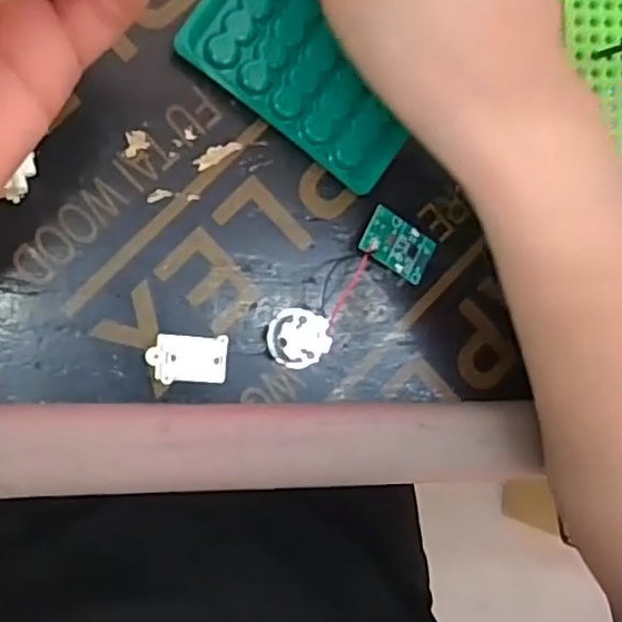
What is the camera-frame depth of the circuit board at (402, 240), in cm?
28.5
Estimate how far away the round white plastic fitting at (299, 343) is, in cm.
27.2
